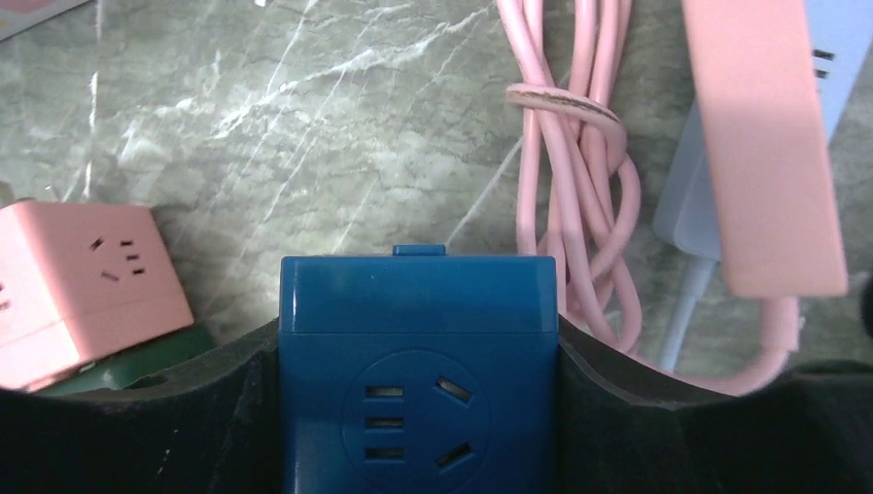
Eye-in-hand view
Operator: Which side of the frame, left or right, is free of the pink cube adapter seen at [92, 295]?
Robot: right
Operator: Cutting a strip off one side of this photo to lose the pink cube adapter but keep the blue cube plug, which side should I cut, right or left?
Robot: left
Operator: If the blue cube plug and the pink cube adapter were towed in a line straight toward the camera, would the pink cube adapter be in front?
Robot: no
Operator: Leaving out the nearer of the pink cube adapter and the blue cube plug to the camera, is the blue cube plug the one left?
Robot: no
